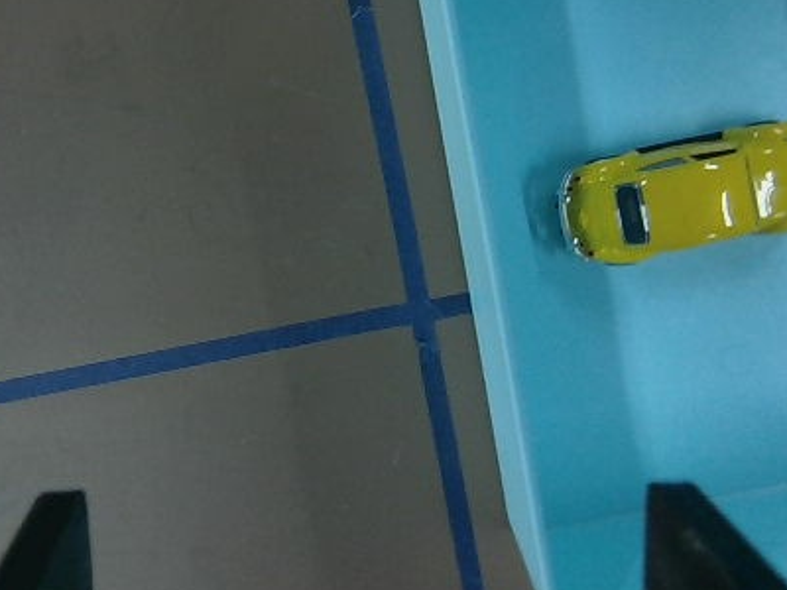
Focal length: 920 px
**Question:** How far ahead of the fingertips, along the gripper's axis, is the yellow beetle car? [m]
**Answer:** 0.215

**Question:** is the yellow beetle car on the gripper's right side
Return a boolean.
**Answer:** true

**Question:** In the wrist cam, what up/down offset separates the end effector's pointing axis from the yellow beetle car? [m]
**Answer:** up 0.024

